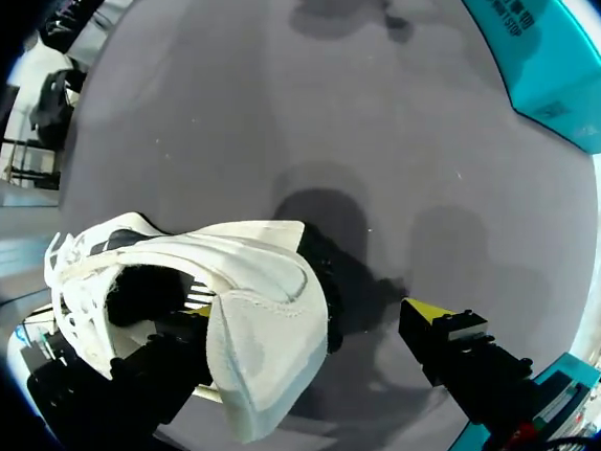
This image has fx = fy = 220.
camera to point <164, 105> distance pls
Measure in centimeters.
approximately 16.1 cm

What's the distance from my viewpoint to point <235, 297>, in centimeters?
approximately 6.5 cm

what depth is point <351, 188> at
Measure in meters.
approximately 0.150 m

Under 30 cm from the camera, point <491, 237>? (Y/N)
Y

